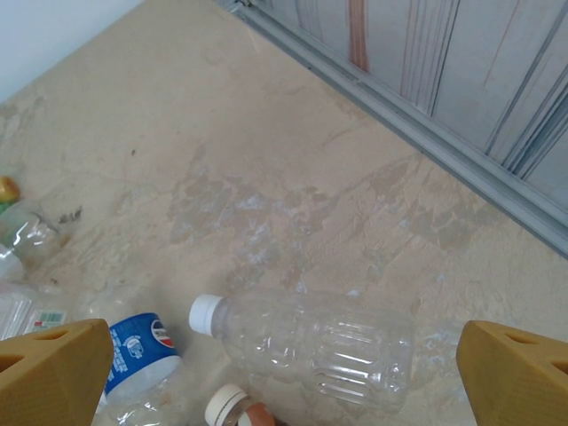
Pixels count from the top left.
Q1. Could you tell me how far to the left or right the bottle at (348, 352) is from the fingers? Reply in plain English.
A1. The left/right gap between the gripper fingers and the bottle at (348, 352) measures 40mm right.

Q2. on the wrist cam picture how far up or down is the bottle at (348, 352) from where the fingers aim
Reply in plain English.
A2. To line the gripper up with the bottle at (348, 352) in its own frame, it must move 108mm down.

Q3. So how far away from us is the bottle at (348, 352) in this picture? Reply in plain English.
A3. The camera sees the bottle at (348, 352) at a depth of 221mm.

